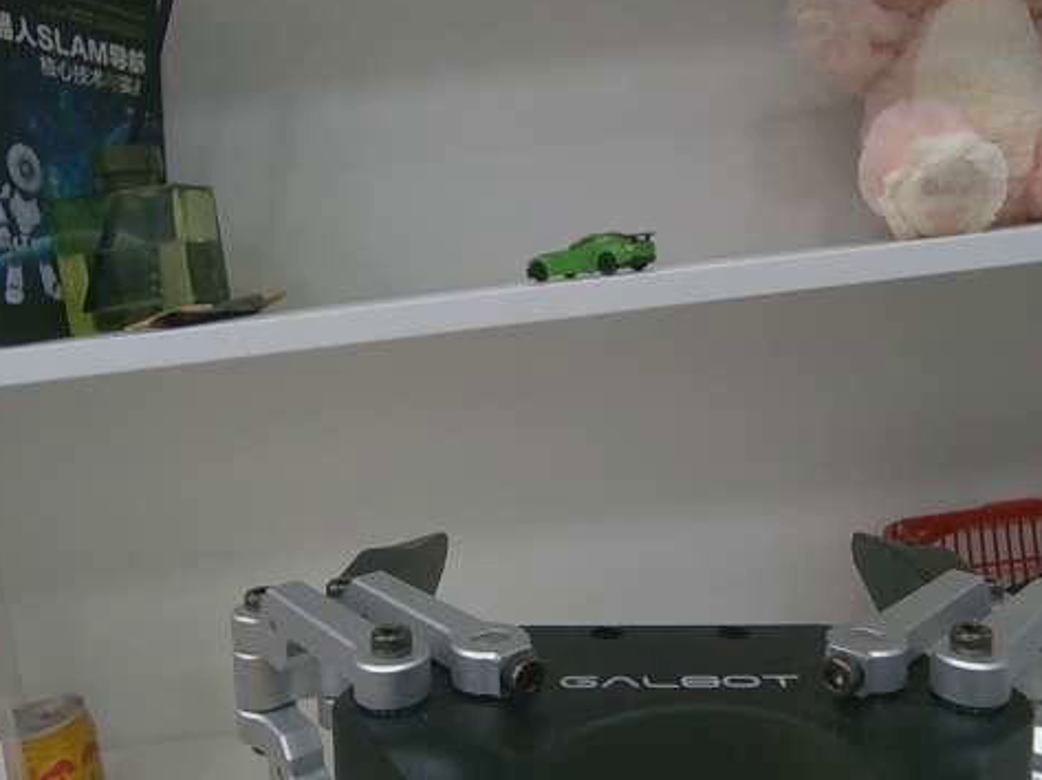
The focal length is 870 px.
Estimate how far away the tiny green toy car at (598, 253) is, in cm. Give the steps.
Actual span ≈ 7.6 cm
Edges: (532, 261), (655, 248)
Apparent span = √((655 - 532)² + (261 - 248)²) = 124 px
Distance = focal length · actual span / apparent span = 870 · 7.6 / 124 = 53.3 cm
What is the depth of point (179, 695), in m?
0.715
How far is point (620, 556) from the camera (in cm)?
71.1
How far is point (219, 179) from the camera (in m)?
0.670
